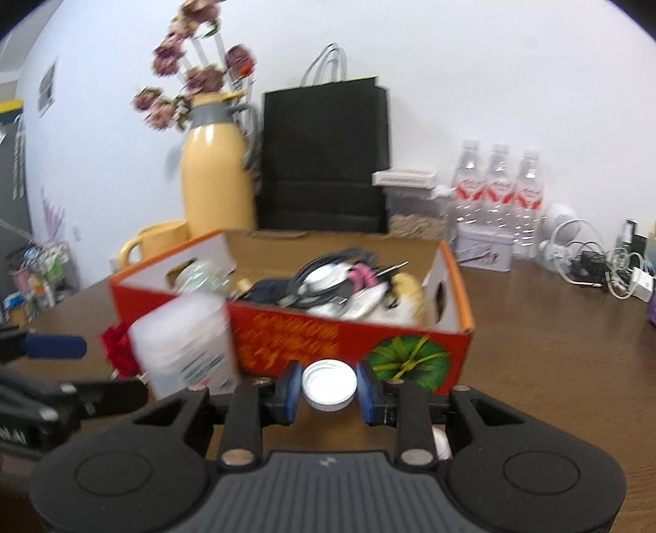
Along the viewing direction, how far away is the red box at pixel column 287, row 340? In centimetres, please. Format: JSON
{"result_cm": 21.4}
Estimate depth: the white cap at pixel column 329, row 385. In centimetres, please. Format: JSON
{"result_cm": 13.1}
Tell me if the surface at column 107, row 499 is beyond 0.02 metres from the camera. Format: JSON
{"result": true}
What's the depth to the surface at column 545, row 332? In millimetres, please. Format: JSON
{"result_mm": 298}
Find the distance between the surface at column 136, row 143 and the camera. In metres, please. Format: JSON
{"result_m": 0.836}
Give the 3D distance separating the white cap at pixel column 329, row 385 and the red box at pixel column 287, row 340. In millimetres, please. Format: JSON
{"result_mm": 89}
